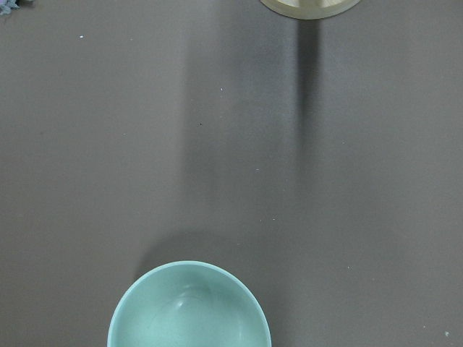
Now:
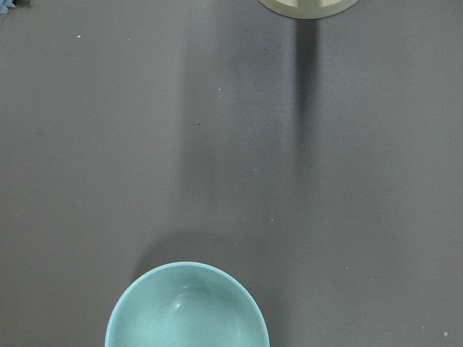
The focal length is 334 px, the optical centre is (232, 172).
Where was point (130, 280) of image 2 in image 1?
[132, 279]
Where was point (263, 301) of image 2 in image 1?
[265, 301]
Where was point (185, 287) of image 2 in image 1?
[187, 286]
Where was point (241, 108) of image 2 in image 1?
[242, 108]
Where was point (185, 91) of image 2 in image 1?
[187, 91]
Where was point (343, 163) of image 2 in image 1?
[344, 162]
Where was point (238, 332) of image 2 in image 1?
[240, 332]
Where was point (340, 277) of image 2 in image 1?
[341, 276]
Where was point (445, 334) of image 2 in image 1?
[447, 333]
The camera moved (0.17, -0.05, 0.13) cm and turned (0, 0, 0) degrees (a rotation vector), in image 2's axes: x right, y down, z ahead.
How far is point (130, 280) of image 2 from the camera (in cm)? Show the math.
Match in image 1: (132, 279)
Lens distortion: small
Without the rotation = (132, 279) rotated by (0, 0, 0) degrees = (132, 279)
Parallax in x = 132 − 130 = 2 px, too small to triangulate
Depth by eye ≈ 33.9 cm
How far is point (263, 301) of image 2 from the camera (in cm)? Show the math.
Match in image 1: (265, 301)
Lens distortion: small
Without the rotation = (265, 301) rotated by (0, 0, 0) degrees = (265, 301)
Parallax in x = 265 − 263 = 2 px, too small to triangulate
Depth by eye ≈ 32.2 cm
